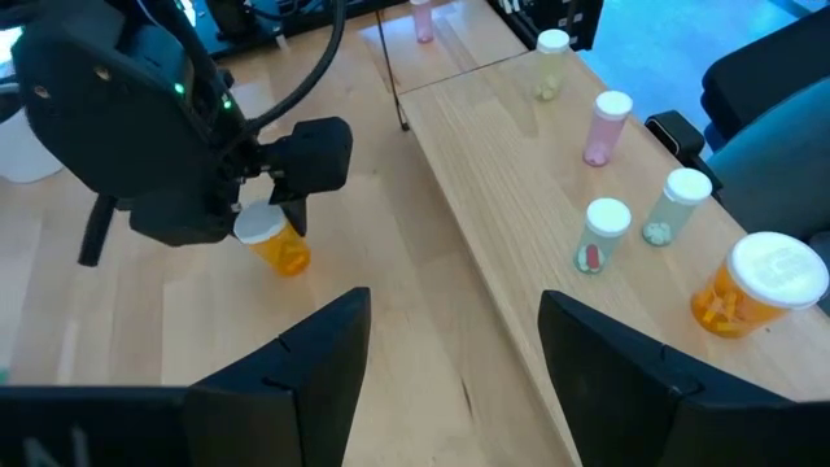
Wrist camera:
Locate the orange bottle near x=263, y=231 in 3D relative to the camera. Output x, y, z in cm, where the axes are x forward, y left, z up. (33.5, 12.4, 0.5)
